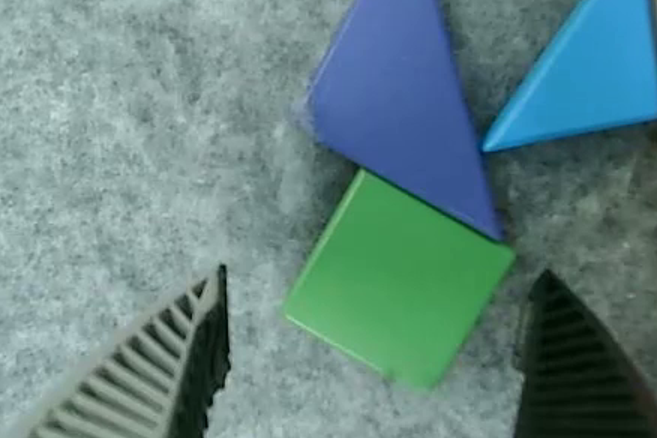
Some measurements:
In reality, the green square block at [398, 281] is 1.4 in wide.
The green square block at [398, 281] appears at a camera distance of 5.3 in.
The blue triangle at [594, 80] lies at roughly 5.0 in from the camera.
